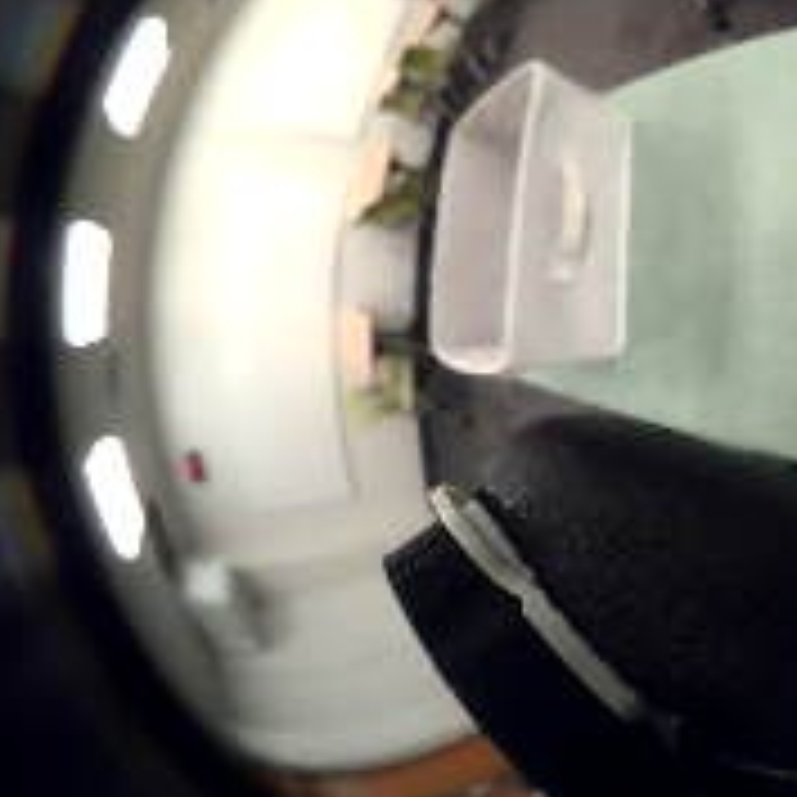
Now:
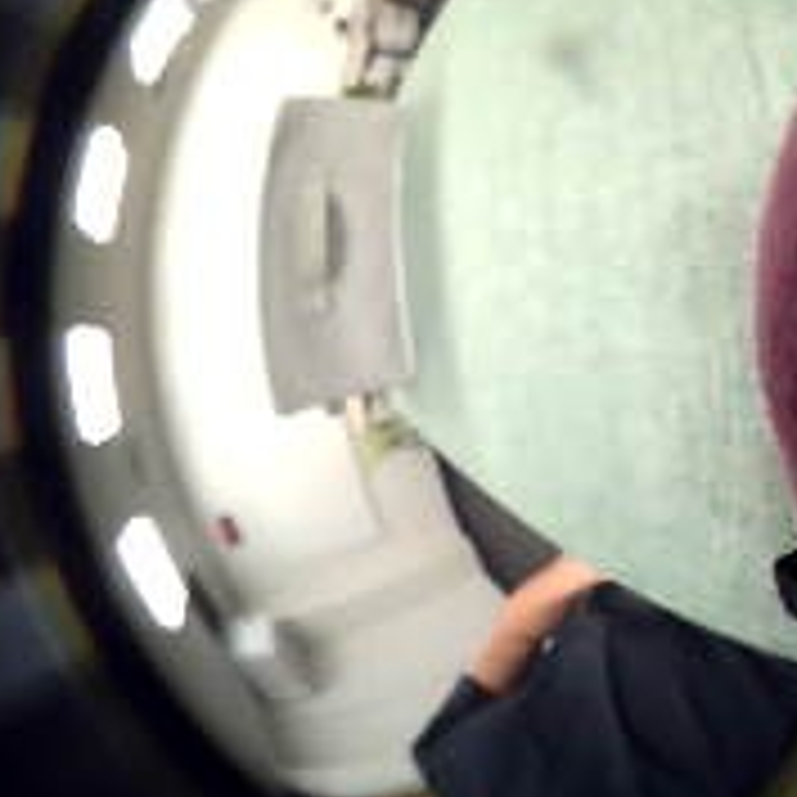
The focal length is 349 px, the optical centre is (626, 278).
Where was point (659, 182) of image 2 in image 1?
out of view
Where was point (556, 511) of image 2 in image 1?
out of view
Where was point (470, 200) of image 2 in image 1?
[781, 239]
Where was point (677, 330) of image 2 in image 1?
out of view
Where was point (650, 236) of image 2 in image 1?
out of view
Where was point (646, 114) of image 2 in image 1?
out of view
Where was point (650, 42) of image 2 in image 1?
out of view
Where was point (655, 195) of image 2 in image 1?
out of view
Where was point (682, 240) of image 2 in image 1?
out of view
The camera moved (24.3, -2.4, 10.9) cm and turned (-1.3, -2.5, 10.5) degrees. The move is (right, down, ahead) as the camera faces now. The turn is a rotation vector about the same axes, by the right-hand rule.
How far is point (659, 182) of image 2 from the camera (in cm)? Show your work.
Same point in image 1: out of view, so can't triangulate
Estimated depth ≈ 10.3 cm
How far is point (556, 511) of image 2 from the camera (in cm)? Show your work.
Same point in image 1: out of view, so can't triangulate
Estimated depth ≈ 15.6 cm
